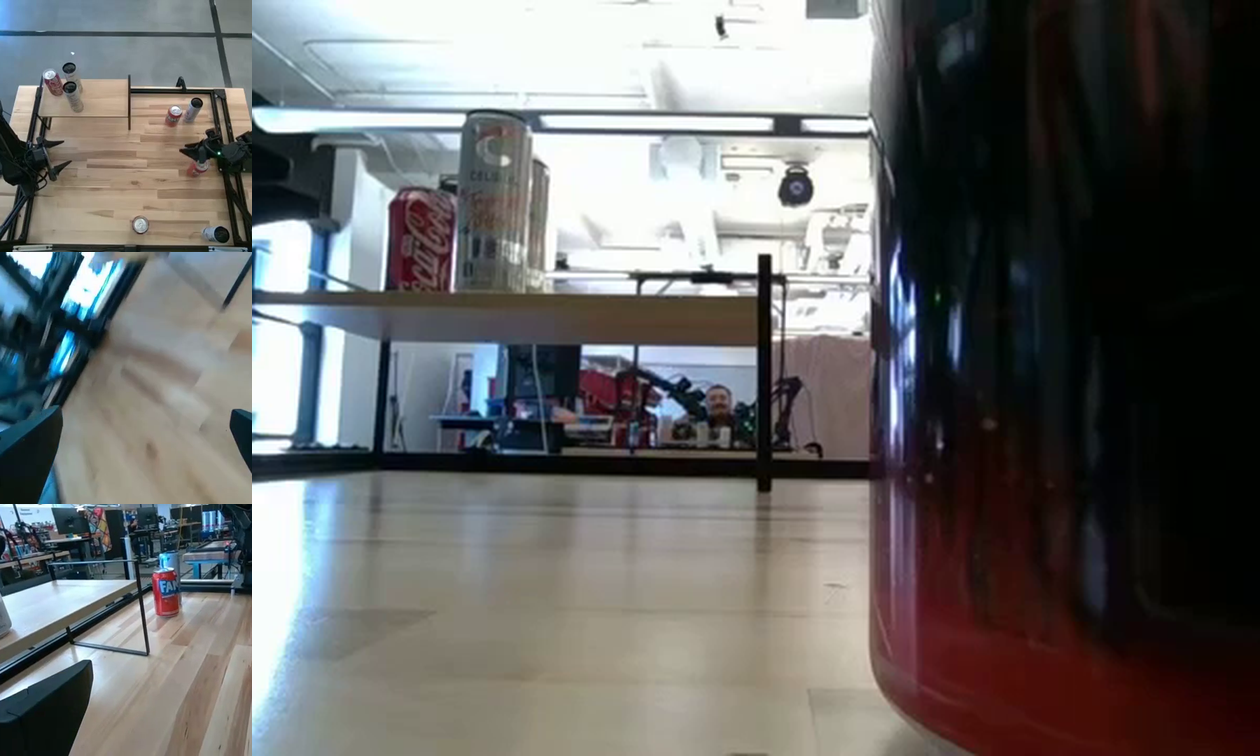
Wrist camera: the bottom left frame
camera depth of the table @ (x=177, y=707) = 11.9 inches
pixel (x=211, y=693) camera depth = 12.3 inches
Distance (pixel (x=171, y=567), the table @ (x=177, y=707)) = 15.3 inches
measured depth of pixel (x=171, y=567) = 22.9 inches
